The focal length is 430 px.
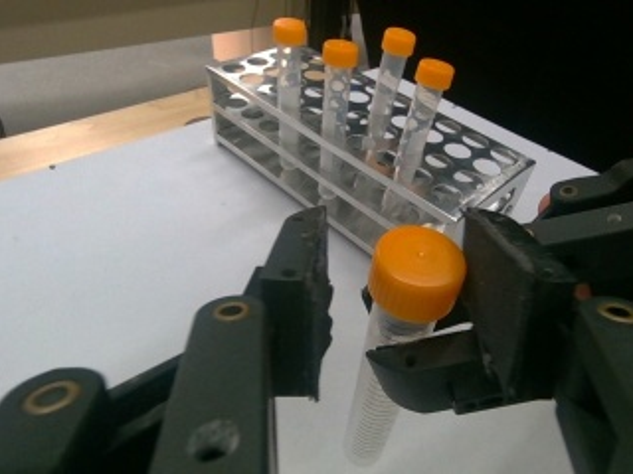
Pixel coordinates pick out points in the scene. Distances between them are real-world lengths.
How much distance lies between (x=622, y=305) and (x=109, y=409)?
79 mm

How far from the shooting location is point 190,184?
35.6 cm

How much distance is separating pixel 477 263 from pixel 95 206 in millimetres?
313

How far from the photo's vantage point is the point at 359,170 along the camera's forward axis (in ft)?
0.96

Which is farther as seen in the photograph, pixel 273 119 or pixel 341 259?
pixel 273 119

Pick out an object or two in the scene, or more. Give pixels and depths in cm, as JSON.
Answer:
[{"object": "orange cap", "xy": [416, 271], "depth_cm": 8.7}]

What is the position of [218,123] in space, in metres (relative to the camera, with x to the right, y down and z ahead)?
(-0.084, -0.099, 0.383)

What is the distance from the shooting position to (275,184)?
361 millimetres

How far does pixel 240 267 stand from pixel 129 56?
2295 mm

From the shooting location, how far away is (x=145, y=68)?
83.32 inches

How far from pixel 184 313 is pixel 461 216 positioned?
17.2 cm

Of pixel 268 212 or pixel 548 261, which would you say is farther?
pixel 268 212

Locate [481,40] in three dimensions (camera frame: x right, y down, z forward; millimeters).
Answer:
(432, -514, 1083)

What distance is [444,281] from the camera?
85 millimetres

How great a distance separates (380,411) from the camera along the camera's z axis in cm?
14.3

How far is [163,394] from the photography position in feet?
0.24

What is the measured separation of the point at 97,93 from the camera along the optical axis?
6.216 feet

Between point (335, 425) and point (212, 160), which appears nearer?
point (335, 425)
